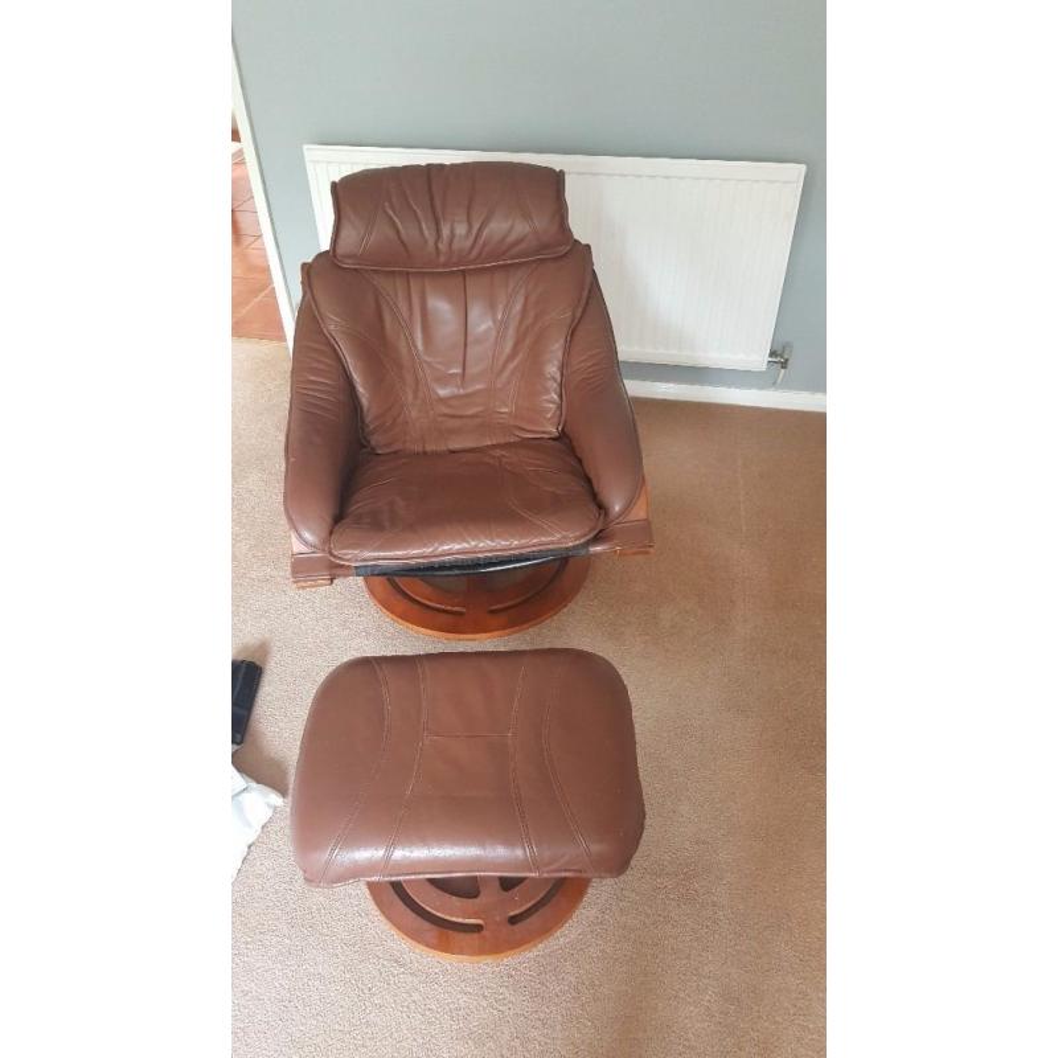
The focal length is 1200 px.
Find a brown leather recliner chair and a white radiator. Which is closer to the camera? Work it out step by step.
Brown leather recliner chair: pixel (459, 400), depth ≈ 254.9 cm
White radiator: pixel (653, 244), depth ≈ 282.6 cm
Comparison: 254.9 < 282.6
Closer to the camera: brown leather recliner chair
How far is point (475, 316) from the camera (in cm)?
251.5
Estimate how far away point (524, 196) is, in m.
2.442
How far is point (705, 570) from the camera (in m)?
2.653
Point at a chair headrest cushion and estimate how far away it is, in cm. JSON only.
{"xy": [450, 217], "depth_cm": 244.8}
